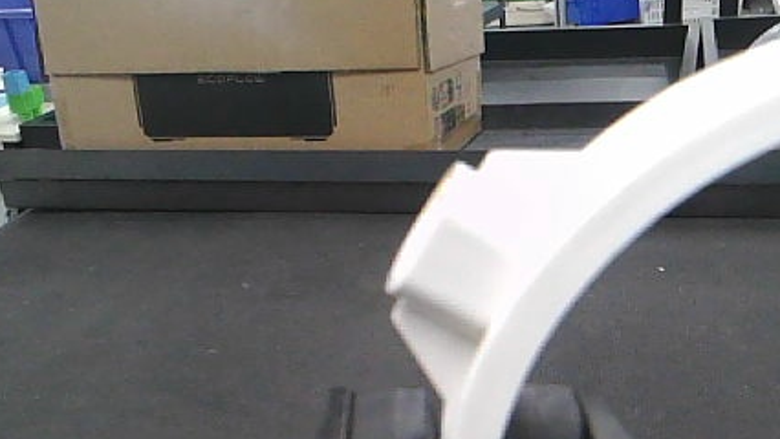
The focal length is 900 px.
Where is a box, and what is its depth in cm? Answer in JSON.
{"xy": [341, 46], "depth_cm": 97.3}
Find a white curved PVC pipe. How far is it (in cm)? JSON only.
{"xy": [511, 236], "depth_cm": 9.2}
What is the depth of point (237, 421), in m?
0.691
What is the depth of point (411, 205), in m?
1.002
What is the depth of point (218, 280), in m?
0.912
